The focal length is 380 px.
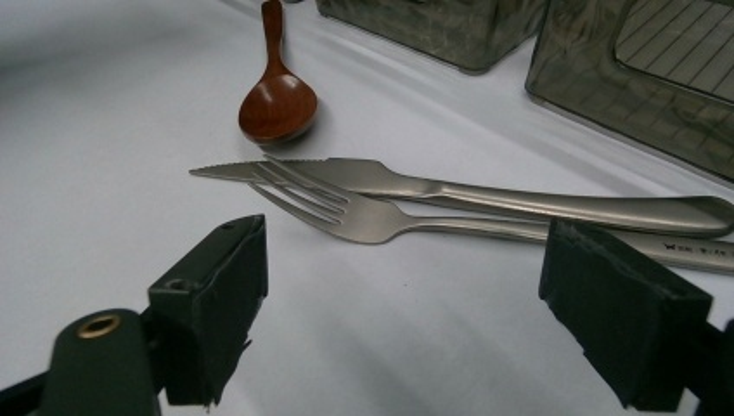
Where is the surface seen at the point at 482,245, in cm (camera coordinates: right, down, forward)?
(4.5, 1.4, 14.5)

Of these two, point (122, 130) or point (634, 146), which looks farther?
point (122, 130)

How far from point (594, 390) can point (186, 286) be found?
0.381ft

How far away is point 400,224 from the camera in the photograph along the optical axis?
15.3 centimetres

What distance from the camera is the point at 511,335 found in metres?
0.123

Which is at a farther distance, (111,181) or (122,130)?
(122,130)

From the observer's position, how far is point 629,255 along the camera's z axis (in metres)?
0.072

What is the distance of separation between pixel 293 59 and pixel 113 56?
0.149 meters

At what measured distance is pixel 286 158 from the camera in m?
0.188

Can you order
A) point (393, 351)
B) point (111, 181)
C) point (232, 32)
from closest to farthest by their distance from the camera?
point (393, 351)
point (111, 181)
point (232, 32)

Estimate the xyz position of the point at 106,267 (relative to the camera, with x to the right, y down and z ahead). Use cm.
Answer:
(-11.1, 2.5, 15.9)

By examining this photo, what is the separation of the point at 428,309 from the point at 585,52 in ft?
0.417

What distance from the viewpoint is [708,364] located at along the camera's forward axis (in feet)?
0.189

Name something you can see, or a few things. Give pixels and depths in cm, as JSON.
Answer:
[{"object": "metal knife", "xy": [390, 177], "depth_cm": 16.8}, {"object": "wooden spoon", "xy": [276, 104], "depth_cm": 19.6}, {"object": "metal fork", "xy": [364, 215], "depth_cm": 15.8}]

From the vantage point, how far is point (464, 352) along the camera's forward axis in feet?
0.398

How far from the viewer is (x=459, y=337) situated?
0.125m

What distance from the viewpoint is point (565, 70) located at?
16.9 cm

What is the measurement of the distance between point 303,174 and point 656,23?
227mm
